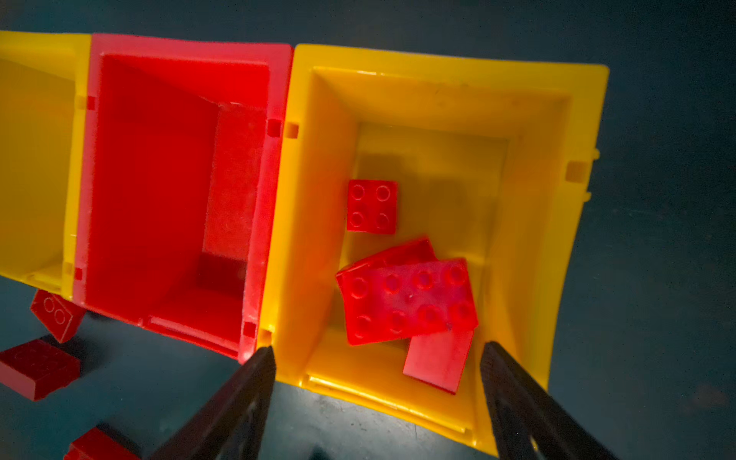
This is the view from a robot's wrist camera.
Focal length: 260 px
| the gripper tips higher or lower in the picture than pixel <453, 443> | higher |
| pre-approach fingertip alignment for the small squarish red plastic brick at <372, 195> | left by 2 mm, then up by 30 mm |
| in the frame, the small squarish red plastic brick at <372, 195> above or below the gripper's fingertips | above |
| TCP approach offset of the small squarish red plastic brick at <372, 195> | 89 mm |
